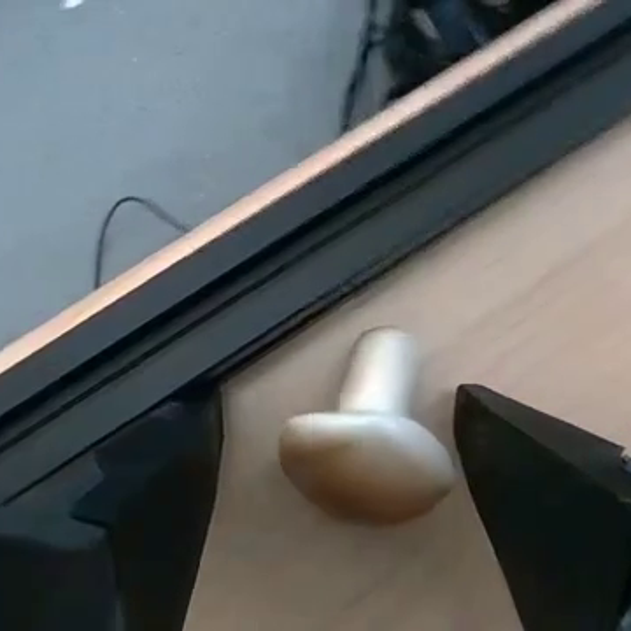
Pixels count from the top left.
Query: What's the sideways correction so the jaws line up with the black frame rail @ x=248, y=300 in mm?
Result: left by 17
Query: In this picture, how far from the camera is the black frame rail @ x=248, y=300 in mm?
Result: 104
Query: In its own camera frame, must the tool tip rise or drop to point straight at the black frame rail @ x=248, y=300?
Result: up
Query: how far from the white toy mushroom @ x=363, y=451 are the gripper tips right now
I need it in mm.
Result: 19
